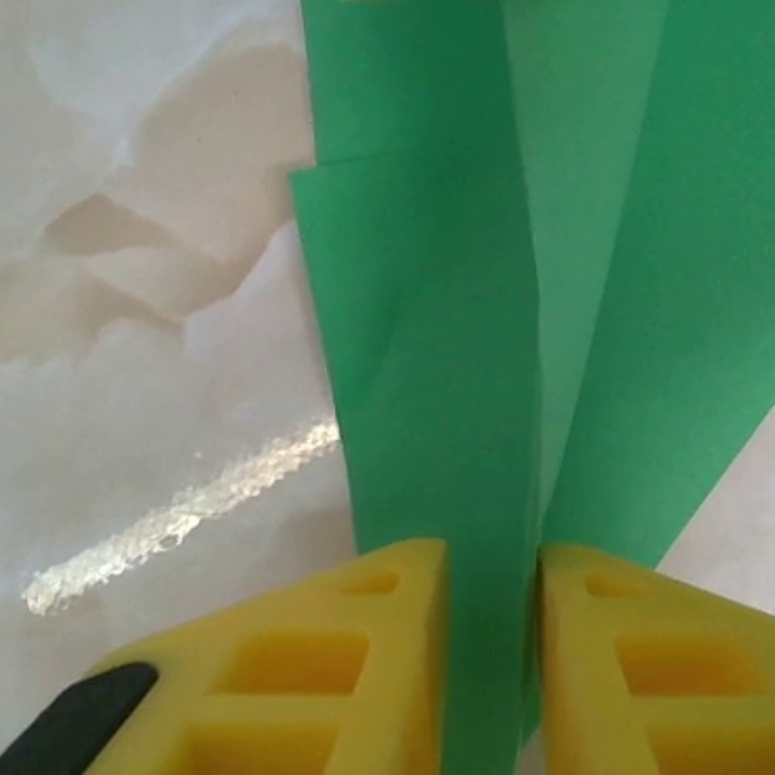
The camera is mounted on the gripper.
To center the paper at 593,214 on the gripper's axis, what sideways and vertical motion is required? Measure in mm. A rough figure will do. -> The move is 12 millimetres to the right and 33 millimetres up.
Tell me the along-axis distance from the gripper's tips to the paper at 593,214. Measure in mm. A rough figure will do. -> 30 millimetres more.
